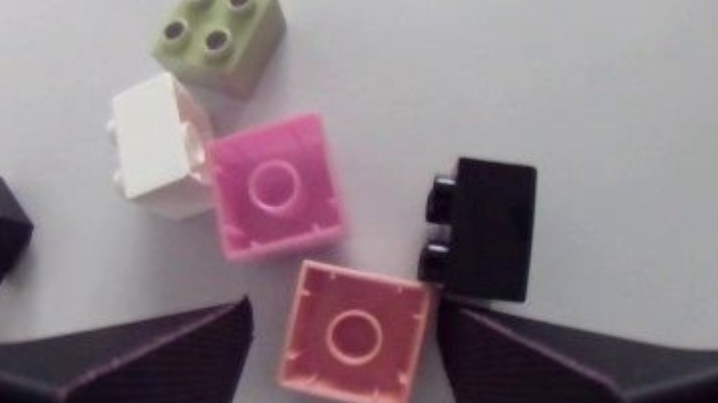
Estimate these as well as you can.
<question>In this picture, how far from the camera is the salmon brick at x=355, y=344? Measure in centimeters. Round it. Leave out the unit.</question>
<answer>11</answer>
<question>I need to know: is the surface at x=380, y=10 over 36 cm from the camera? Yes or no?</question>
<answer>No</answer>
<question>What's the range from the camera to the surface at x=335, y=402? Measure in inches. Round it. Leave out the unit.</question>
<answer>5</answer>
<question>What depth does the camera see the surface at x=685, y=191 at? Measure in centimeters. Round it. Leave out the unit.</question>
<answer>13</answer>
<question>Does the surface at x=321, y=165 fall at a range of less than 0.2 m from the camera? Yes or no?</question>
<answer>Yes</answer>
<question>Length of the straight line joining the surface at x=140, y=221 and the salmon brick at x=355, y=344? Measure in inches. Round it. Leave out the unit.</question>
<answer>3</answer>
